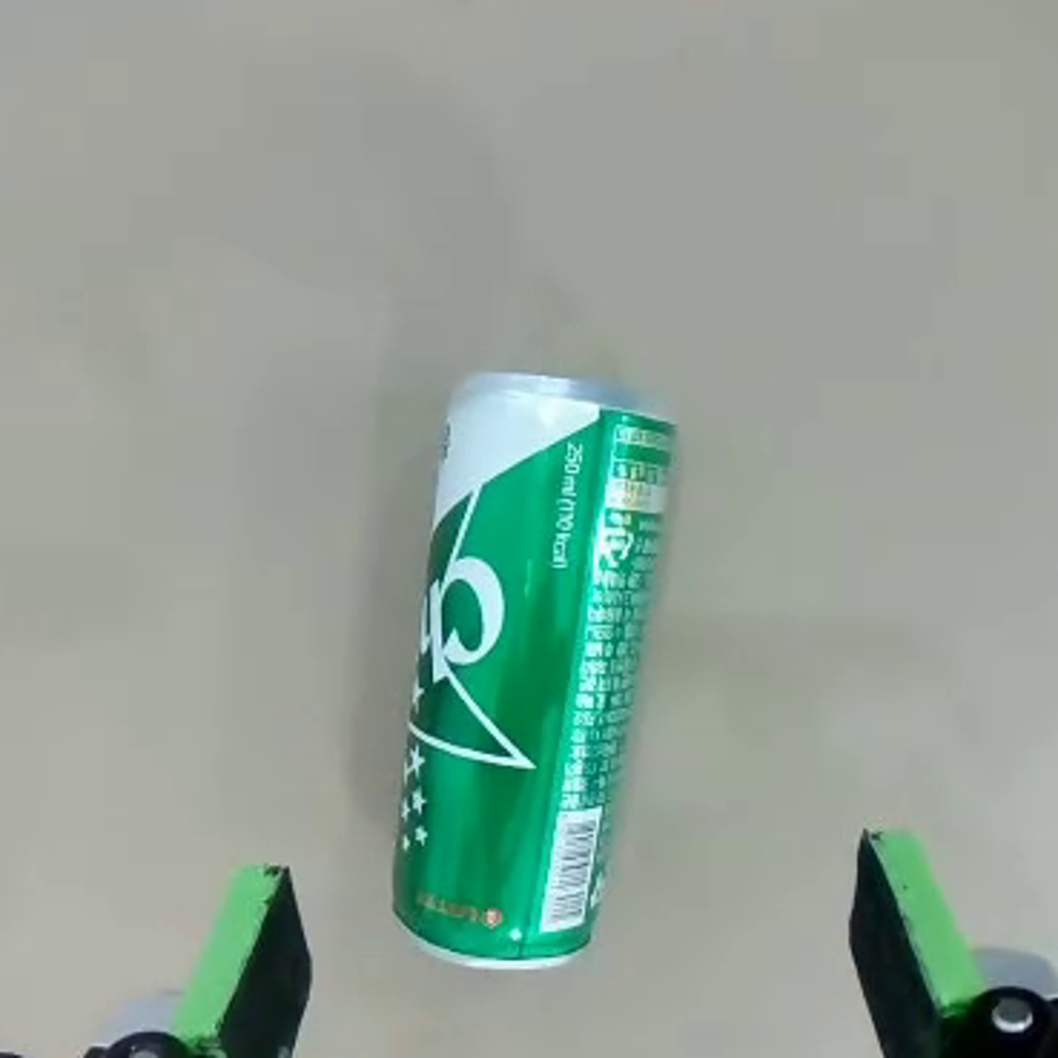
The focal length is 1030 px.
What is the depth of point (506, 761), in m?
0.224
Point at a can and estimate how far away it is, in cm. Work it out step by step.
Pixel: (537, 666)
Edge pixels: (474, 965), (571, 380)
Span in pixels = sqrt((571 - 474)^2 + (965 - 380)^2) = 593 px
True span: about 13.7 cm
Distance = focal length * true span / span in pixels = 1030 * 13.7 / 593 = 23.8 cm
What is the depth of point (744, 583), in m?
0.265
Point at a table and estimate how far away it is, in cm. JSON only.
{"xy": [12, 265], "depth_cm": 27.5}
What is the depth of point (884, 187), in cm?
25.8
